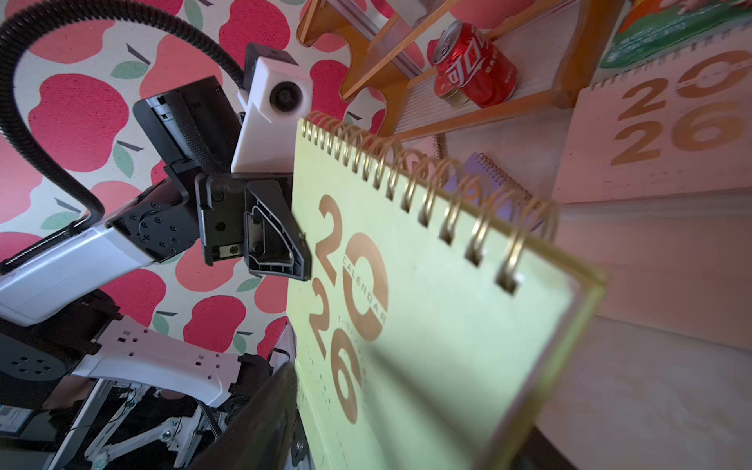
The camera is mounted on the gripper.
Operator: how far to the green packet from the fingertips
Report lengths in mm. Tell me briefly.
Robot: About 352 mm from the green packet.
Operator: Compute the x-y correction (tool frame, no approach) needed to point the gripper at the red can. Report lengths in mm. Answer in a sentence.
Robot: You'd go 123 mm right and 114 mm up.
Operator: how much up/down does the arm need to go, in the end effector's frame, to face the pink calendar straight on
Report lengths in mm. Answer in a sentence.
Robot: Moving 65 mm up aligns it.
